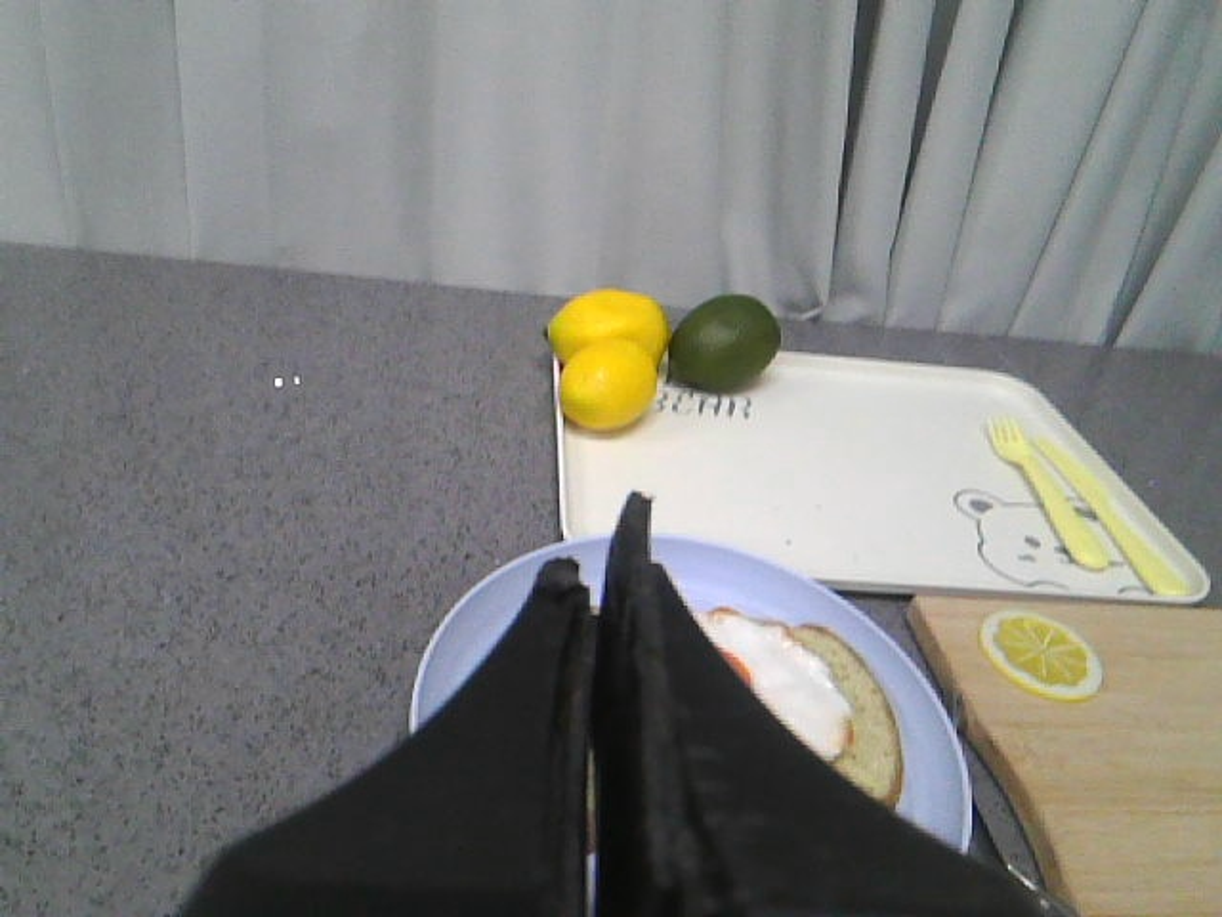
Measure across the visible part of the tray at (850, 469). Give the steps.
Physical size ~ 37.8 cm
Edge pixels: (558, 448), (1138, 499)
Size in the image = sqrt((1138 - 558)**2 + (499 - 448)**2) = 582 px
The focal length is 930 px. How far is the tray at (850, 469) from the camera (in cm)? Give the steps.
Depth = focal length * physical size / size in the image = 930 * 37.8 / 582 = 60.4 cm
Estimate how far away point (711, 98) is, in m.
0.711
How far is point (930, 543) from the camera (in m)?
0.556
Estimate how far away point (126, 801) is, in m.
0.351
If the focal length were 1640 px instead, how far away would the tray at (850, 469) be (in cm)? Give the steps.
Depth = focal length * physical size / size in the image = 1640 * 37.8 / 582 = 106.5 cm
